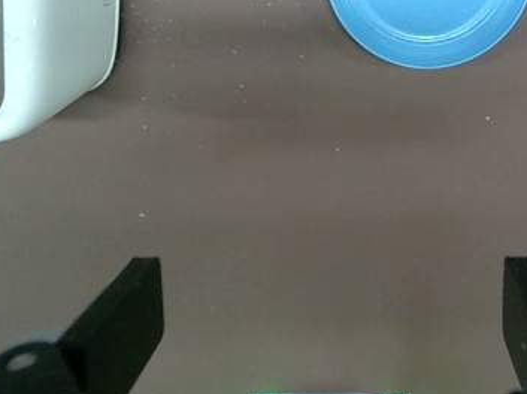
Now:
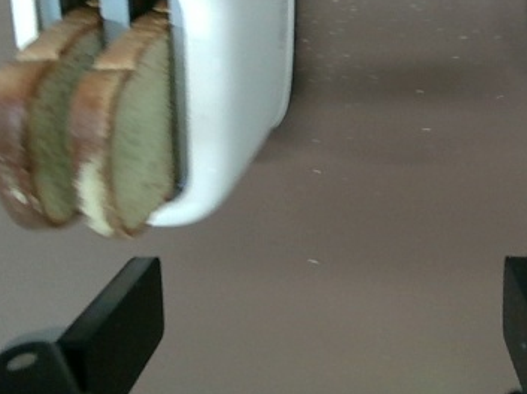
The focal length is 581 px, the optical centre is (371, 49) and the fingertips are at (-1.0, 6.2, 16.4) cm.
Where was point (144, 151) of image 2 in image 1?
out of view
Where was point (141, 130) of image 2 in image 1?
out of view
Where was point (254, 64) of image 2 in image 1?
[72, 6]
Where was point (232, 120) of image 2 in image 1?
[48, 49]
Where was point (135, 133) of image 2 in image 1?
out of view
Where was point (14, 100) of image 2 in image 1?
out of view
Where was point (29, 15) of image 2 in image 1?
out of view
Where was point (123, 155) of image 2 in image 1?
out of view
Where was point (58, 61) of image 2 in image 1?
out of view
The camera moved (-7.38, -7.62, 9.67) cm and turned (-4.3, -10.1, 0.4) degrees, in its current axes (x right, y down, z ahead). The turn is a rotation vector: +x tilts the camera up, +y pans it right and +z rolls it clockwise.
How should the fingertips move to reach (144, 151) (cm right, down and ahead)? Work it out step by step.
In image 1: out of view, so can't triangulate
Estimated depth: about 31.3 cm
Right of the camera = (x - centre x) * depth / focal length = (144 - 371) * 31.3 / 581 = -12.2 cm
Down from the camera = (y - centre y) * depth / focal length = (151 - 49) * 31.3 / 581 = 5.5 cm
Offset = (right, down, depth) - fingertips = (-12.2, 5.5, 31.3) - (-1.0, 6.2, 16.4) = (-11.2, -0.7, 14.9) cm
If I closed now, would that point be between the fingertips? no
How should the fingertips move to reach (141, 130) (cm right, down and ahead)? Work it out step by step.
In image 1: out of view, so can't triangulate
Estimated depth: about 30.6 cm
Right of the camera = (x - centre x) * depth / focal length = (141 - 371) * 30.6 / 581 = -12.1 cm
Down from the camera = (y - centre y) * depth / focal length = (130 - 49) * 30.6 / 581 = 4.3 cm
Offset = (right, down, depth) - fingertips = (-12.1, 4.3, 30.6) - (-1.0, 6.2, 16.4) = (-11.1, -1.9, 14.2) cm
If I closed now, would that point be between the fingertips? no
